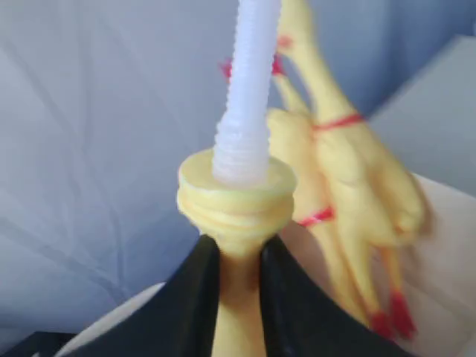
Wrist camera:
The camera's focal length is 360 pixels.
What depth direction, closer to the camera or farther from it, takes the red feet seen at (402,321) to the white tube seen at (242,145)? Closer
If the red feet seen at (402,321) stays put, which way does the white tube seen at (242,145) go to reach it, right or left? Right
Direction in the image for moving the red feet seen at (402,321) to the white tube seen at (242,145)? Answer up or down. Up
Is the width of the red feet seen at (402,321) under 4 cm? Yes
